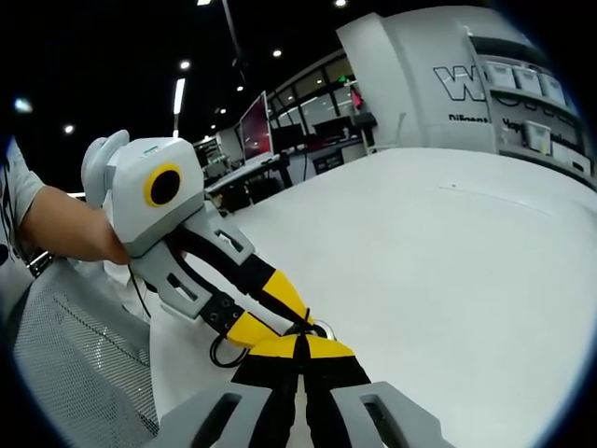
Query: distance from camera to the wheel seen at 319,329 in m?
Result: The estimated depth of the wheel seen at 319,329 from the camera is 0.13 m.
Query: what's the real distance the wheel seen at 319,329 to pixel 336,78
I need it in m.
Result: The wheel seen at 319,329 and pixel 336,78 are 3.67 m apart.
Query: Is pixel 392,210 or pixel 159,156 the nearer one?
Result: Of pixel 159,156 and pixel 392,210, the one nearer the lens is pixel 159,156.
